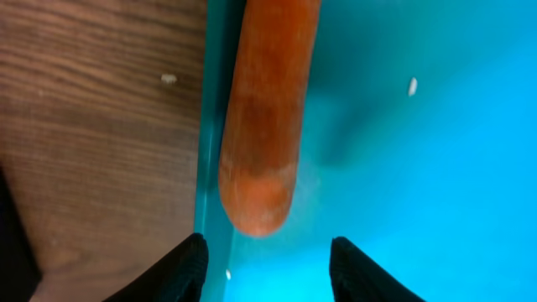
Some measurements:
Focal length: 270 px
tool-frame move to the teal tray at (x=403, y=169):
Right 58mm, then up 14mm, then forward 31mm.
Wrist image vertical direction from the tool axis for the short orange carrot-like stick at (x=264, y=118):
Up.
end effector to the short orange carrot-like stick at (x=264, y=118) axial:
8mm.
